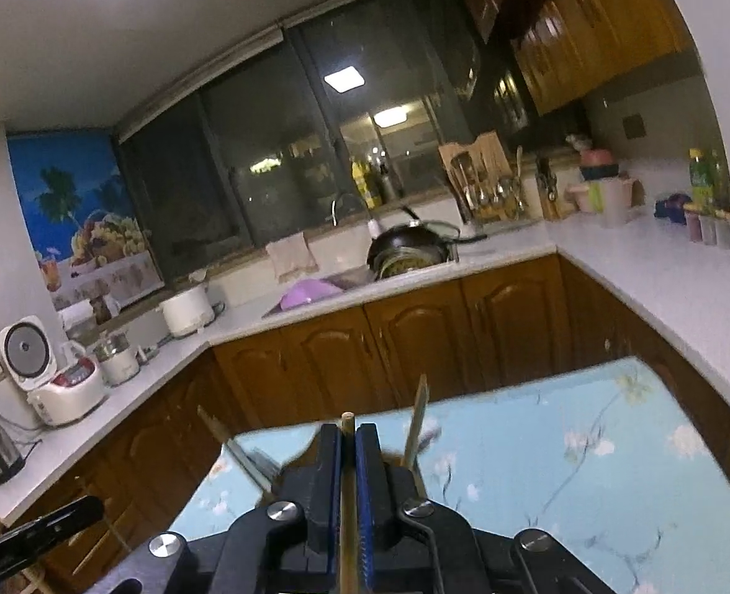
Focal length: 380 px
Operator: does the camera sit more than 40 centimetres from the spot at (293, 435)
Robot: Yes
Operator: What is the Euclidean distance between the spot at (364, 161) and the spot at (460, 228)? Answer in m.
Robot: 0.624 metres
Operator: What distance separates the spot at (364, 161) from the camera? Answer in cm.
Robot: 185.7 centimetres
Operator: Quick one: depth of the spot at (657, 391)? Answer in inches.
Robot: 16.5 inches
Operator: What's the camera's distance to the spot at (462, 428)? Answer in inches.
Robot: 20.8 inches
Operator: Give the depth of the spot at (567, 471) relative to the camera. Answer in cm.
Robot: 37.3 centimetres
